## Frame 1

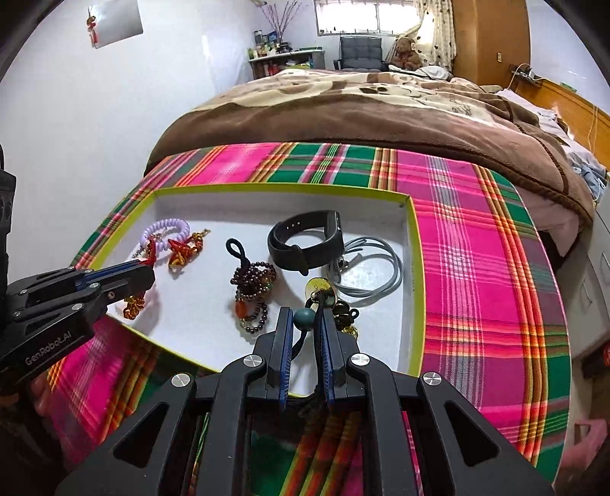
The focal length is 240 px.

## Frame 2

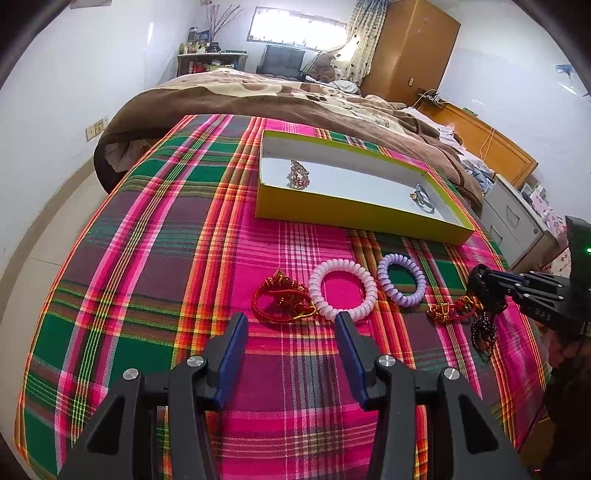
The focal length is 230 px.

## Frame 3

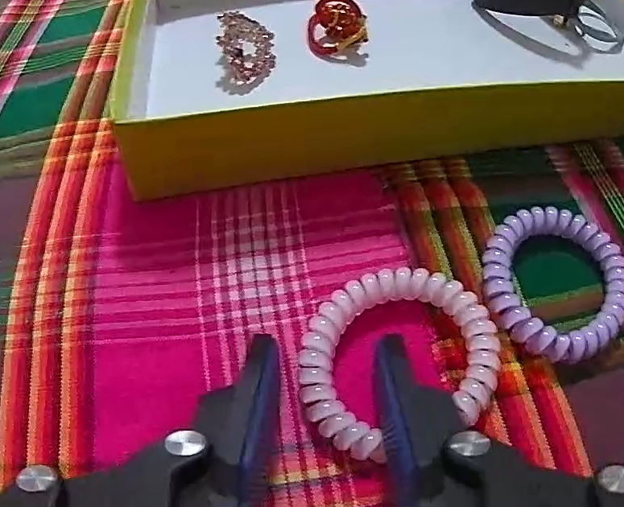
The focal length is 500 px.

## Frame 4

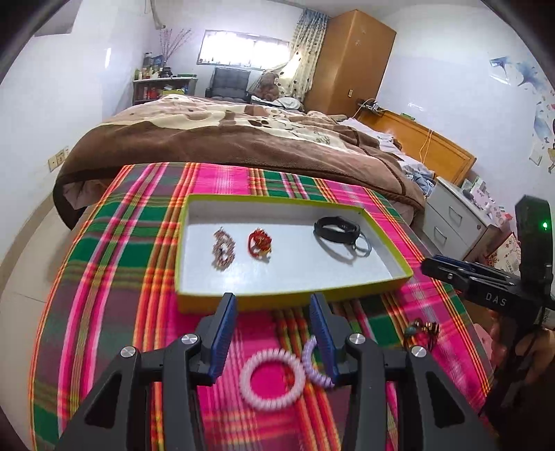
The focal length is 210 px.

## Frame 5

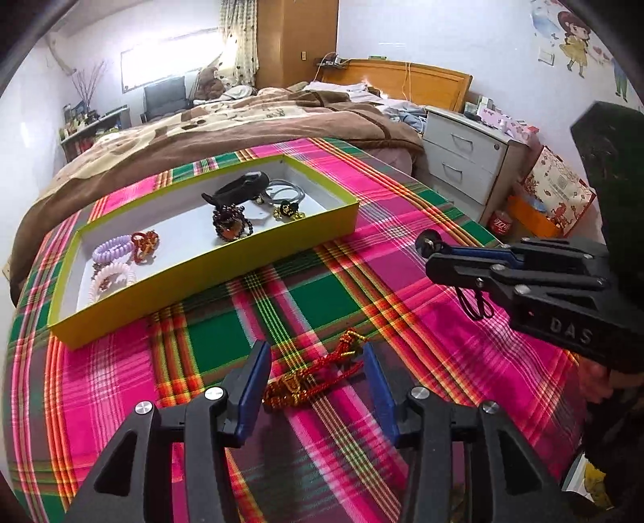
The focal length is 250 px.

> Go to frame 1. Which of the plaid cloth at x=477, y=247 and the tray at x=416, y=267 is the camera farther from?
the plaid cloth
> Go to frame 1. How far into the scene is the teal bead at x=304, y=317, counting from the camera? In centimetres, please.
11.8 centimeters
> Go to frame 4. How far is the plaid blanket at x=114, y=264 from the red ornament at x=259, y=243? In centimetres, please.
17.1 centimeters
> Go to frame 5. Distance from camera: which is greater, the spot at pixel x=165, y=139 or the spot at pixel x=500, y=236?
the spot at pixel x=500, y=236
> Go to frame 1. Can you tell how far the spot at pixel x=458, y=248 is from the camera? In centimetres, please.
16.6 centimeters
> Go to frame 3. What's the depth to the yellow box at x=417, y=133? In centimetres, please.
15.8 centimeters
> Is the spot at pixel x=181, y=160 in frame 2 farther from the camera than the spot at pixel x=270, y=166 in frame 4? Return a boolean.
false
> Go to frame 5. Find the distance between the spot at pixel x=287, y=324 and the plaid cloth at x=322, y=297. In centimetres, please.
3.2 centimeters
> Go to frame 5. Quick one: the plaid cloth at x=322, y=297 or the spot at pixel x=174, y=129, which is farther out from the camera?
the spot at pixel x=174, y=129
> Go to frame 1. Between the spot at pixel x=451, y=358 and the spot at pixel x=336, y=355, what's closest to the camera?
the spot at pixel x=336, y=355
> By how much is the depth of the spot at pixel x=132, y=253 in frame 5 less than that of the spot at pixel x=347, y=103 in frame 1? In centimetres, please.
42.8 centimeters
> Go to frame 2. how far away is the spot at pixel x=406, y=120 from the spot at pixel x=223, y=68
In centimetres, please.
139.2 centimeters
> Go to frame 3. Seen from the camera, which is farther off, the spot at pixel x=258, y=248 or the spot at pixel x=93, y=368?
the spot at pixel x=258, y=248
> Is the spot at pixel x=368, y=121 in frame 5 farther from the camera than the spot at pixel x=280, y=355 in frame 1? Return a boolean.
true
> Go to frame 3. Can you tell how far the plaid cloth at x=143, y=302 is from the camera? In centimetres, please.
13.9 centimeters
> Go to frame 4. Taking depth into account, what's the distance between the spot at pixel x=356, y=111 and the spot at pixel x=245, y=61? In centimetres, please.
159.6 centimeters
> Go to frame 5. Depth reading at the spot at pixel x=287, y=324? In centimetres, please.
15.6 centimeters
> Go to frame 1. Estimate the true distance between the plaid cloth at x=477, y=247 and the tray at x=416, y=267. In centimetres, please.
8.9 centimeters
